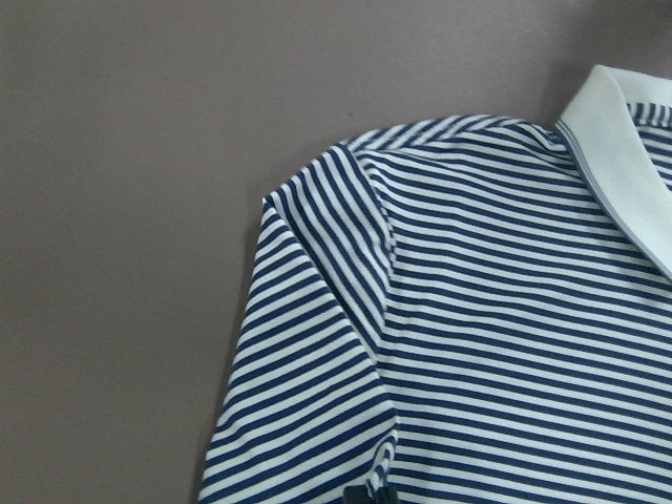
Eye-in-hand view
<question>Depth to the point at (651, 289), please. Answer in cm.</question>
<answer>24.3 centimetres.</answer>
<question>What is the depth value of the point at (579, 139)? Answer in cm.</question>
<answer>24.4 centimetres.</answer>
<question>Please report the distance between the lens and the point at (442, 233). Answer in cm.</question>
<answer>23.3 centimetres.</answer>
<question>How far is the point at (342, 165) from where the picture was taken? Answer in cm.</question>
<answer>22.3 centimetres.</answer>
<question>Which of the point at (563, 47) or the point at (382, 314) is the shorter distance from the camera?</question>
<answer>The point at (382, 314).</answer>
